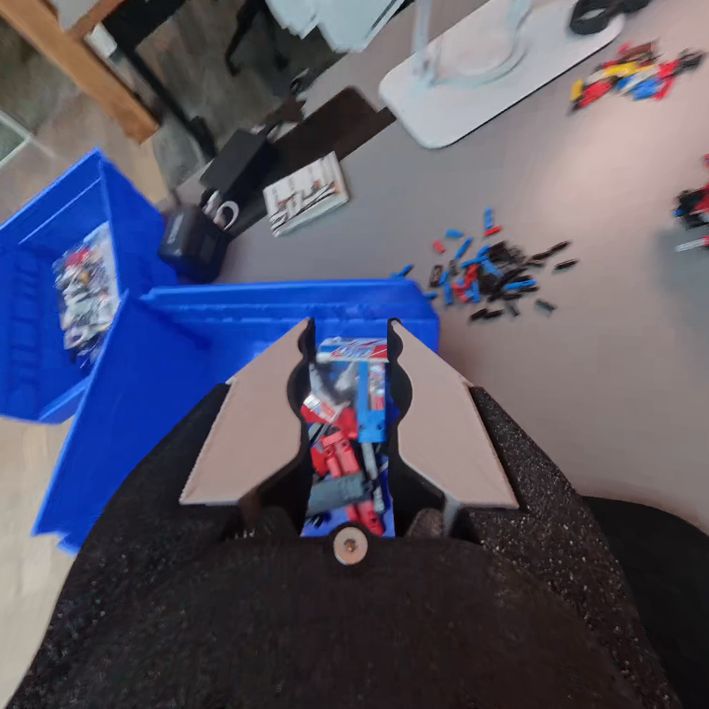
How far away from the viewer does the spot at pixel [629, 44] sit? 304 mm
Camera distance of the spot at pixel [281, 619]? 43 mm
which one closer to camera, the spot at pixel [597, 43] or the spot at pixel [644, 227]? The spot at pixel [644, 227]
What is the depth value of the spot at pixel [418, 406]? 87 mm
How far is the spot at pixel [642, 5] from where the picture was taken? 307 mm
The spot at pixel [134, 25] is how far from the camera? 1108 mm
